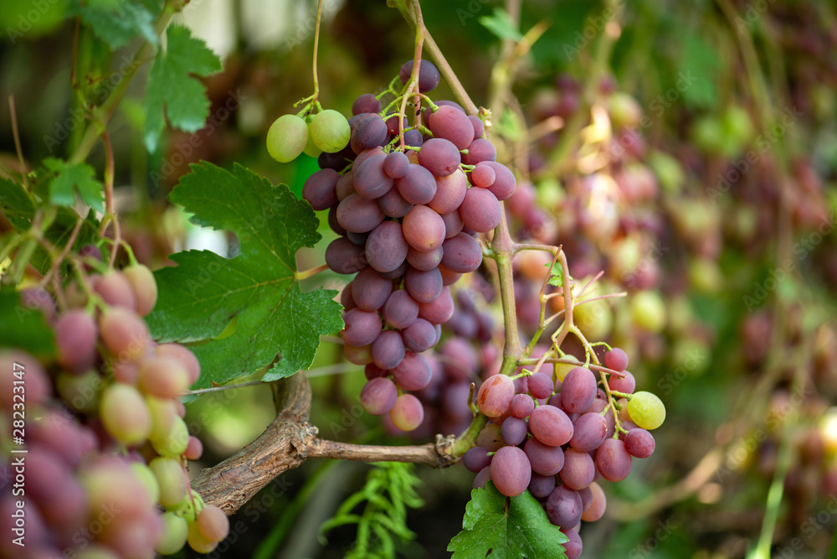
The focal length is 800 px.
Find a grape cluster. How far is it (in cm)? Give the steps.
Position in the image: (405, 234)
Edges: (392, 422), (425, 60)
Span in pixels = sqrt((425 - 392)**2 + (422 - 60)**2) = 364 px
Actual span ~ 16.7 cm
Distance = focal length * actual span / span in pixels = 800 * 16.7 / 364 = 36.7 cm
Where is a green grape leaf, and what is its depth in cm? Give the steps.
Position in the image: (244, 281)
Edges: (233, 168), (264, 380)
Span in pixels = sqrt((264 - 233)**2 + (380 - 168)**2) = 214 px
Actual span ~ 10.5 cm
Distance = focal length * actual span / span in pixels = 800 * 10.5 / 214 = 39.3 cm
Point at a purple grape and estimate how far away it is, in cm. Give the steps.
Position in the image: (510, 471)
Edges: (507, 447), (514, 496)
Span in pixels = sqrt((514 - 507)**2 + (496 - 447)**2) = 49 px
Actual span ~ 2.2 cm
Distance = focal length * actual span / span in pixels = 800 * 2.2 / 49 = 35.9 cm
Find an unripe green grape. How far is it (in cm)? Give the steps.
Position in the image: (125, 414)
Edges: (110, 385), (139, 443)
Span in pixels = sqrt((139 - 110)**2 + (443 - 385)**2) = 65 px
Actual span ~ 2.2 cm
Distance = focal length * actual span / span in pixels = 800 * 2.2 / 65 = 27.1 cm
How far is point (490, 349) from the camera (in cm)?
55.5
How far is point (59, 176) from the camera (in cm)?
30.7
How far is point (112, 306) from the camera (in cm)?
28.6
